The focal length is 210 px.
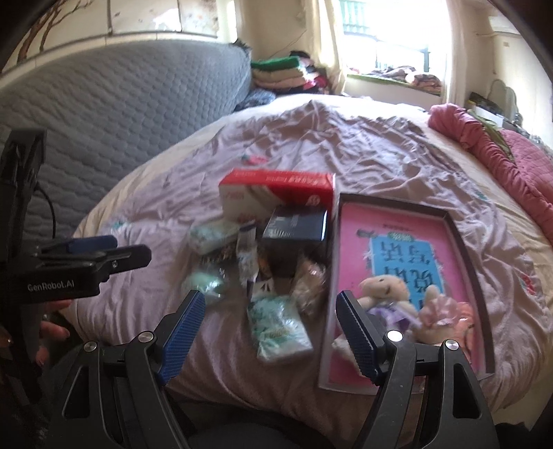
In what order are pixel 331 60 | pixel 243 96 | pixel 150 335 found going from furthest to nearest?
pixel 331 60 → pixel 243 96 → pixel 150 335

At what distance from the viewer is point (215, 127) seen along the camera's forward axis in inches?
34.04

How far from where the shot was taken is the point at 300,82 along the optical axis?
1.49m

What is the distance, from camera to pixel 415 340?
6.64 inches

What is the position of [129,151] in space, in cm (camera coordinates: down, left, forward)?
(-29.7, 49.6, 57.7)

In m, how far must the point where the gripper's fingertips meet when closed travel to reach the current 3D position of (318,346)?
0.11

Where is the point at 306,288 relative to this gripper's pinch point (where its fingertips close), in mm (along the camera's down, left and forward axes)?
(18, -35, 90)

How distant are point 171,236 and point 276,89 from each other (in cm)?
178.5

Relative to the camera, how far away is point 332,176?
0.31 metres

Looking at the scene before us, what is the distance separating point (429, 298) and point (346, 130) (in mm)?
687

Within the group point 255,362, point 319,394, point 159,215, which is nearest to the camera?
point 319,394

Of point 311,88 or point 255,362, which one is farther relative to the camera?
point 311,88

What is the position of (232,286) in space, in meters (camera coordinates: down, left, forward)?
(0.064, 0.051, 0.263)

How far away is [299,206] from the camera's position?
0.968ft

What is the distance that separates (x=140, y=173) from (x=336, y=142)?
61.4 centimetres

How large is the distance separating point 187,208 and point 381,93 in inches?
116.58

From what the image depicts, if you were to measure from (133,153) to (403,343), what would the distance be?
0.83 metres

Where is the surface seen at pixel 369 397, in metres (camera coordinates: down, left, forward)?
(0.166, -0.101, 0.157)

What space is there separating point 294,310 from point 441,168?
625 millimetres

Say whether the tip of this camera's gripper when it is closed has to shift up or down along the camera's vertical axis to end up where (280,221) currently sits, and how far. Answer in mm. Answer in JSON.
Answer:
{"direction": "up", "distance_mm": 56}

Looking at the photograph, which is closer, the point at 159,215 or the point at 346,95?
the point at 159,215

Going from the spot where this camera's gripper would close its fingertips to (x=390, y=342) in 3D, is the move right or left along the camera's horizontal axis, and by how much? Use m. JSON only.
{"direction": "right", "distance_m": 0.045}

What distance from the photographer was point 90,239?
0.16m

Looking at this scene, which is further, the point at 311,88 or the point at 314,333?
the point at 311,88

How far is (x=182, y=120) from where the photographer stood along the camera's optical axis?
0.81m

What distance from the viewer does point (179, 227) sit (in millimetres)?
361

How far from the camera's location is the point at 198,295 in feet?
0.36
